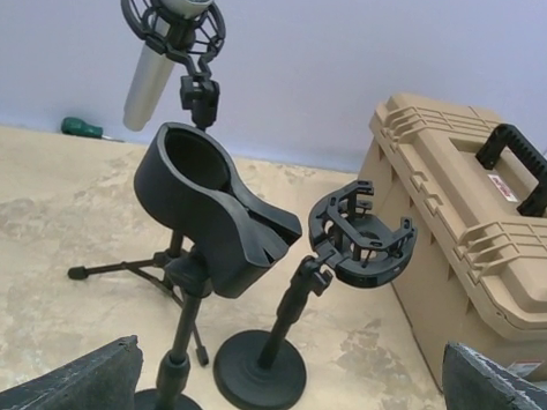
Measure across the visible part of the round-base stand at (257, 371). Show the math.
True size: about 10.6 cm
Edge pixels: (218, 352), (301, 393)
Size in the image = sqrt((301 - 218)^2 + (393 - 352)^2) = 93 px
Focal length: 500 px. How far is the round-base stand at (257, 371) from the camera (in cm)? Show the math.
Depth = focal length * true size / size in the image = 500 * 10.6 / 93 = 57.0 cm
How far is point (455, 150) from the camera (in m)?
0.675
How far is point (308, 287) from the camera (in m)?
0.472
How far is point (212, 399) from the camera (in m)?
0.541
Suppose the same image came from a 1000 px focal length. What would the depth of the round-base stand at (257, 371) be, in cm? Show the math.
Depth = focal length * true size / size in the image = 1000 * 10.6 / 93 = 114.0 cm
